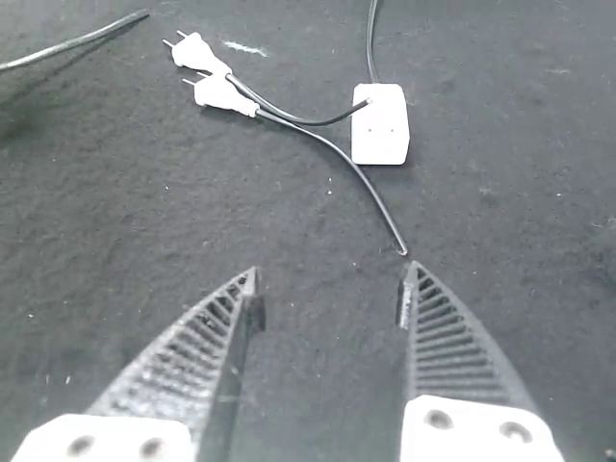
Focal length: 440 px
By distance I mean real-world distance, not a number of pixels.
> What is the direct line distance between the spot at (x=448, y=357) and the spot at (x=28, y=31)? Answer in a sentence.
Measured in 3D, the distance from the spot at (x=448, y=357) to the spot at (x=28, y=31) is 14.4 in.
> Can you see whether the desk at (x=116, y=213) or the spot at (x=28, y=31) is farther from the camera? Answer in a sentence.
For the desk at (x=116, y=213) versus the spot at (x=28, y=31), the deeper object is the spot at (x=28, y=31).
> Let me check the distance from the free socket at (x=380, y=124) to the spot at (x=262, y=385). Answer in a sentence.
The direct distance between the free socket at (x=380, y=124) and the spot at (x=262, y=385) works out to 5.7 in.
